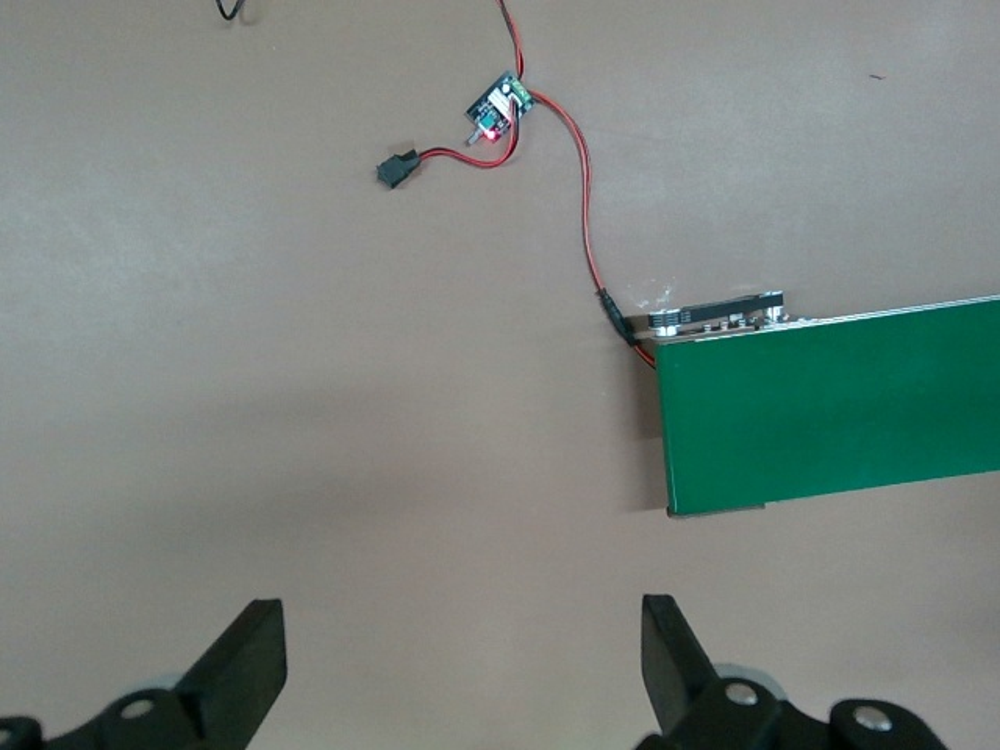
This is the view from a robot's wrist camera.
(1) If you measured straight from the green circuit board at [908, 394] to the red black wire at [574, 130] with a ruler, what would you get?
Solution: The real-world distance between the green circuit board at [908, 394] and the red black wire at [574, 130] is approximately 14.1 inches.
